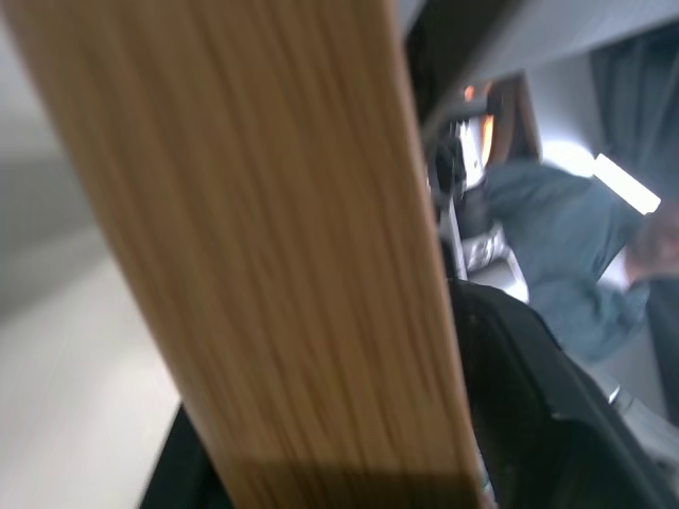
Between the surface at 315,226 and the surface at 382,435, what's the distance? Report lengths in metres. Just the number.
0.031
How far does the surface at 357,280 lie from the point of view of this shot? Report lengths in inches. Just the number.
2.2
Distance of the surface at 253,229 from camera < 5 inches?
yes
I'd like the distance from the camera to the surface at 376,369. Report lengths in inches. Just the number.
2.2
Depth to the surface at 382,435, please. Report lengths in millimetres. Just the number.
58
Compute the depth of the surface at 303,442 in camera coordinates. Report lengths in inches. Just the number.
2.3
